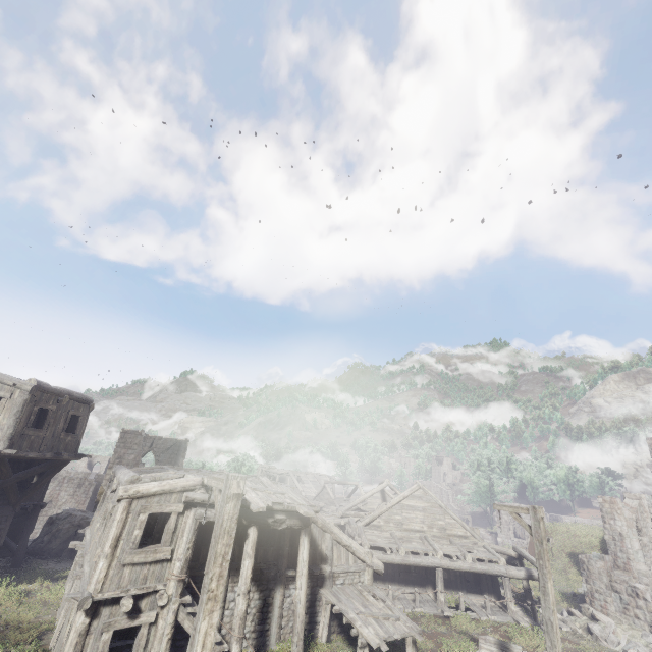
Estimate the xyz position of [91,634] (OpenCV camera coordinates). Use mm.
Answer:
(-6348, 8331, 8812)

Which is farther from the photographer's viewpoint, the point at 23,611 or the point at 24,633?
the point at 23,611

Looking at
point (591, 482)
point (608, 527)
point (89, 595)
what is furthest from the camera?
point (591, 482)

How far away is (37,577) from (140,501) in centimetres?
1231

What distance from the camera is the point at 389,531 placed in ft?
71.9

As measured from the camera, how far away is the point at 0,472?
1430 cm

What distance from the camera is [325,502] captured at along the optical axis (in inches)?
1690

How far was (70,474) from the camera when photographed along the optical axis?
48031 mm

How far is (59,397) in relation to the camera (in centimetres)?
1623

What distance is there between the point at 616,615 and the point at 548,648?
1565 centimetres

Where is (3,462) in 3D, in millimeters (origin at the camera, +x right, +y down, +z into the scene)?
(-13886, 5857, 14039)

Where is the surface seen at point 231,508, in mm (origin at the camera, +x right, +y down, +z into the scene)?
(-1554, 3015, 5375)

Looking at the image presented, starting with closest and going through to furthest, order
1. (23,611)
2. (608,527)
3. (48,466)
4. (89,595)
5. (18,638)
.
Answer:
(89,595) → (18,638) → (23,611) → (48,466) → (608,527)

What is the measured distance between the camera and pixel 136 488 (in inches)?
405

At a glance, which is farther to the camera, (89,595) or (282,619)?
(282,619)

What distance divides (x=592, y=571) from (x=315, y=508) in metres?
19.5

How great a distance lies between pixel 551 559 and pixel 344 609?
2612 cm

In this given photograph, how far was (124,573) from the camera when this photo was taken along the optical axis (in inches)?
378

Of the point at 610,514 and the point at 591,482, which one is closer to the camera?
the point at 610,514

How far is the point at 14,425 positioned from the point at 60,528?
12.1 meters

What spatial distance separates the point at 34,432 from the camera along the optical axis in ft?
48.6

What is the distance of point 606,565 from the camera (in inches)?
774

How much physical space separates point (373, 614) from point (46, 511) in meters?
44.4
